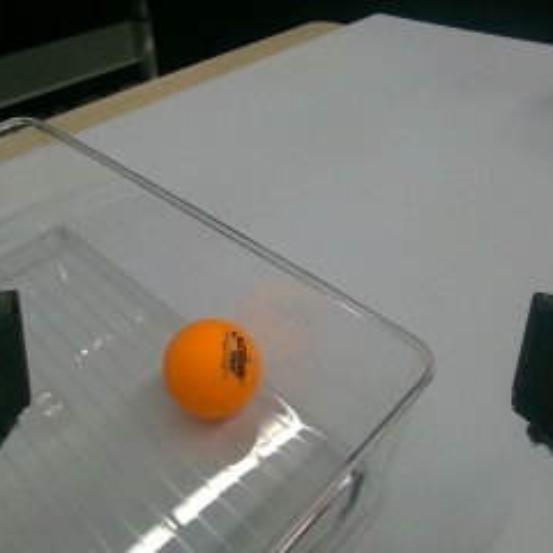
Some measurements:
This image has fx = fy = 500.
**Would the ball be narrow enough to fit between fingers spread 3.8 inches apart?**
Yes.

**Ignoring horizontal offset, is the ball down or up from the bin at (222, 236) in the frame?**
Down.

